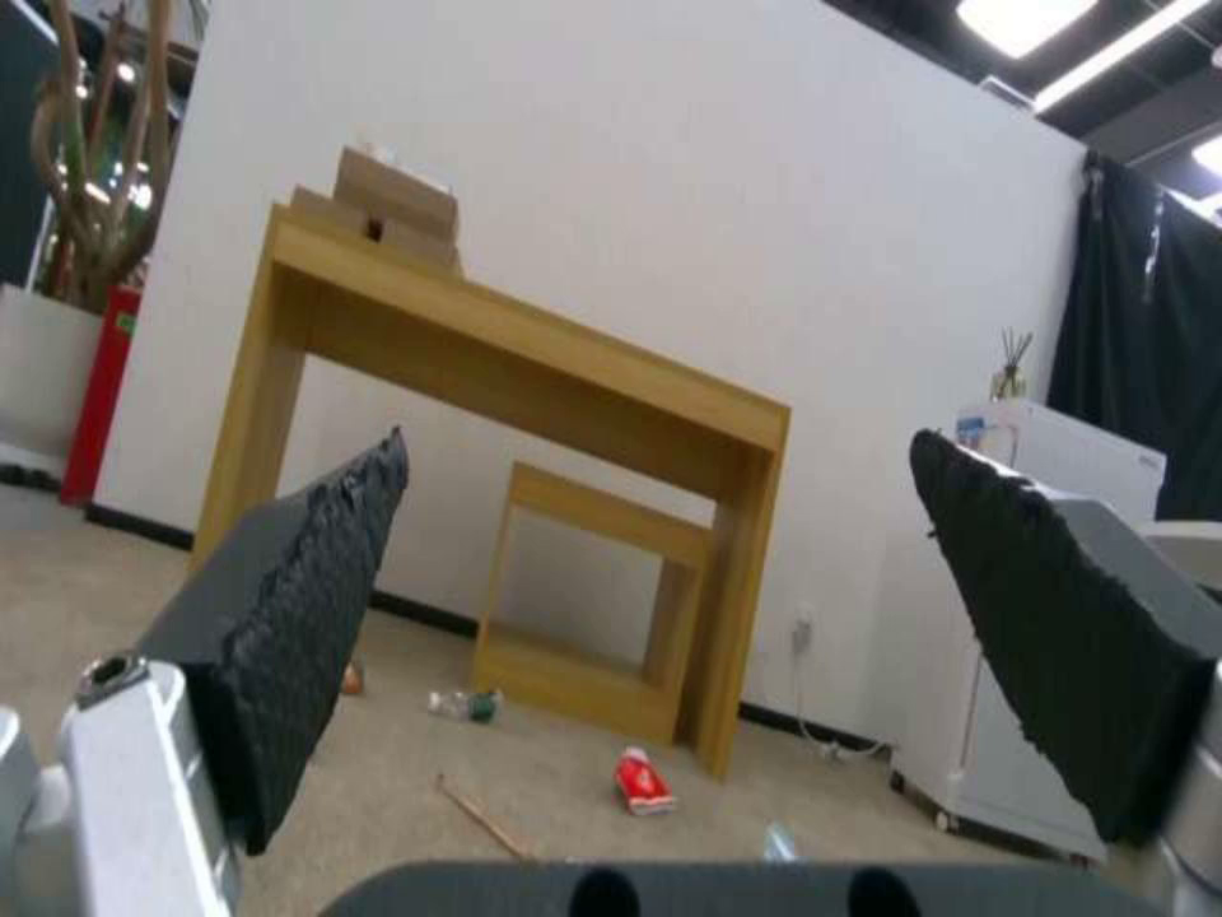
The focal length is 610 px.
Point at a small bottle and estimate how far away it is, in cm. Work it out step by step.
Location: (456, 704)
Edge pixels: (428, 706), (500, 706)
Size in pixels = 500 - 428 = 72 px
Actual size ≈ 16.1 cm
Distance = focal length * actual size / size in pixels = 610 * 16.1 / 72 = 136.4 cm
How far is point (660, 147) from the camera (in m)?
2.170
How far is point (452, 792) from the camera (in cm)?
106.3
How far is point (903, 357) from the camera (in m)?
2.349
